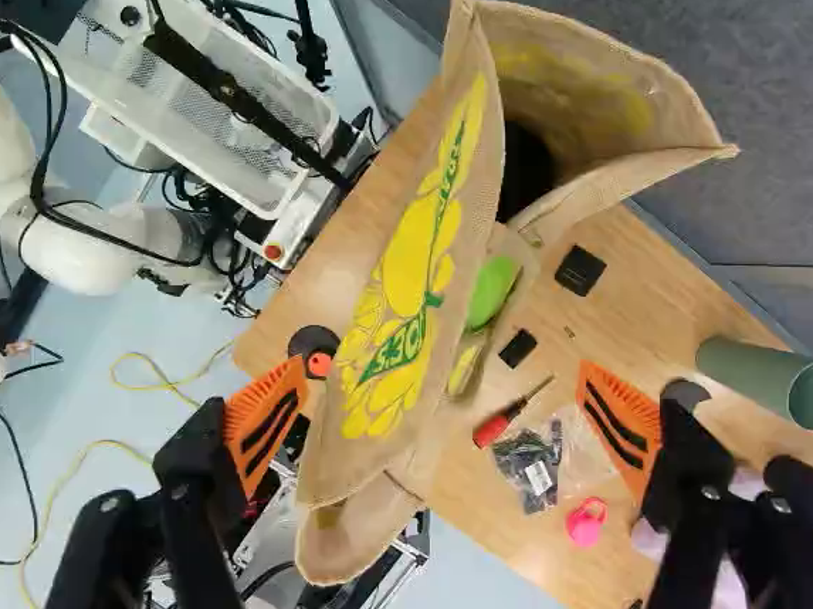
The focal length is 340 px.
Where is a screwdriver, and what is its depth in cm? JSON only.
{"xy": [491, 429], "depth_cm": 55.7}
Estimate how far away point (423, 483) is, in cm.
30.5
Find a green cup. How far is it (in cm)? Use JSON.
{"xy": [806, 389], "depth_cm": 43.3}
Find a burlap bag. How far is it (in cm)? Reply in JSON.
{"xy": [620, 122], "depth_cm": 30.5}
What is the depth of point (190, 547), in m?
0.066
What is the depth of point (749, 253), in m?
0.487
